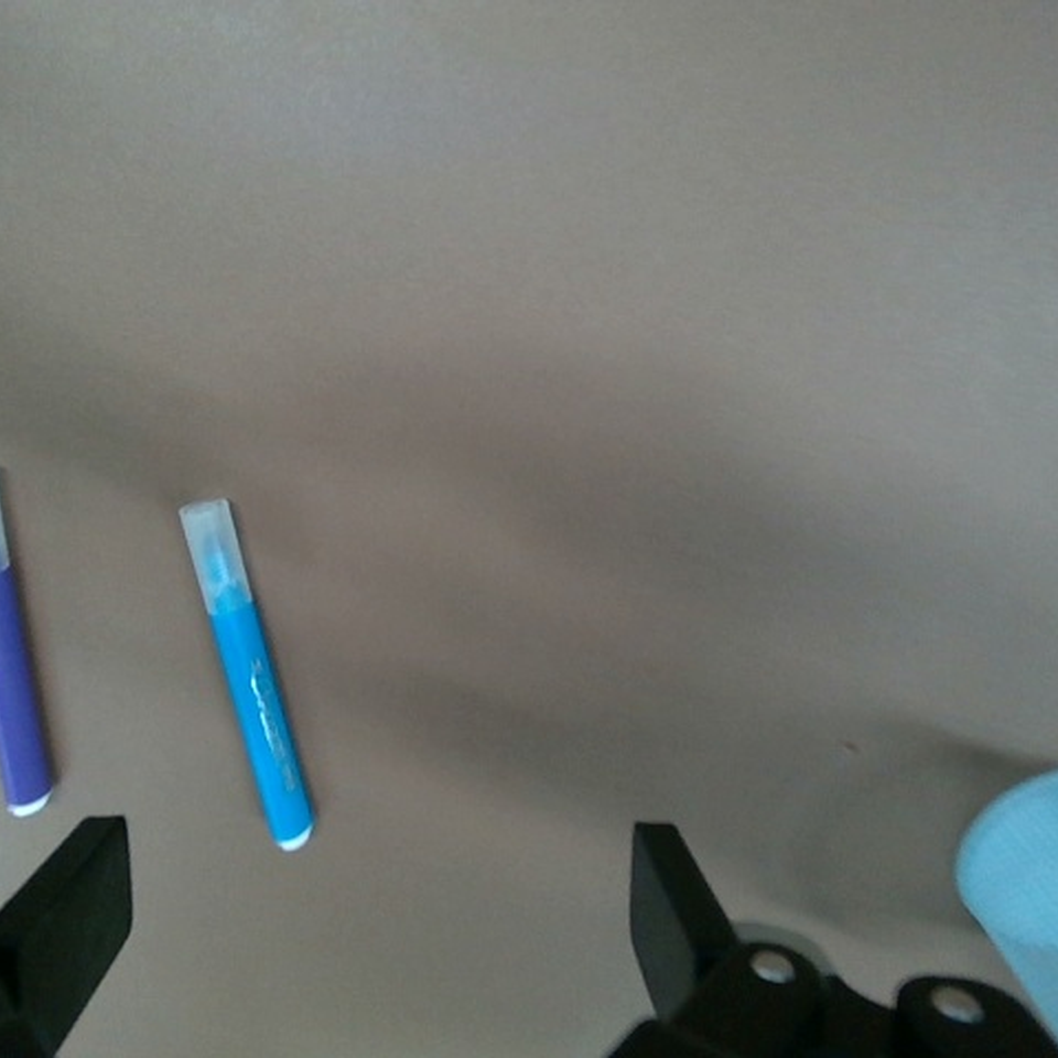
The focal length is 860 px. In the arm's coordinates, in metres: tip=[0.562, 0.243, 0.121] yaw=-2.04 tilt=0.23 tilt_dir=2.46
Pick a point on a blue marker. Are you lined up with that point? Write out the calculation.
Blue marker: at (212, 541)
Where the gripper would land: (428, 584)
Error right in the image: about -0.067 m
Error up in the image: about 0.018 m
Image right, in the arm's axes = (cos(yaw), sin(yaw)) = (cos(-2.04), sin(-2.04)) = (-0.452, -0.892)
Image up, in the arm's axes = (-sin(yaw), cos(yaw)) = (0.892, -0.452)
Move = error right * image right + error up * image up = -0.067 * (-0.452, -0.892) + 0.018 * (0.892, -0.452) = (0.046, 0.052) m
Target = tip + move = (0.562, 0.243) + (0.046, 0.052) = (0.608, 0.295) m
Distance to move = sqrt(0.046^2 + 0.052^2) = 0.069 m
Lined up (within 0.02 m)? 0.069 >= 0.02, so no
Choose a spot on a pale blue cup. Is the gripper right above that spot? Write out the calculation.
Pale blue cup: at (1050, 865)
Where the gripper would land: (428, 584)
Error right in the image: about 0.224 m
Error up in the image: about -0.108 m
Image right, in the arm's axes = (cos(yaw), sin(yaw)) = (cos(-2.04), sin(-2.04)) = (-0.452, -0.892)
Image up, in the arm's axes = (-sin(yaw), cos(yaw)) = (0.892, -0.452)
Move = error right * image right + error up * image up = 0.224 * (-0.452, -0.892) + (-0.108) * (0.892, -0.452) = (-0.198, -0.151) m
Target = tip + move = (0.562, 0.243) + (-0.198, -0.151) = (0.364, 0.092) m
Distance to move = sqrt((-0.198)^2 + (-0.151)^2) = 0.249 m
Lined up (within 0.02 m)? 0.249 >= 0.02, so no
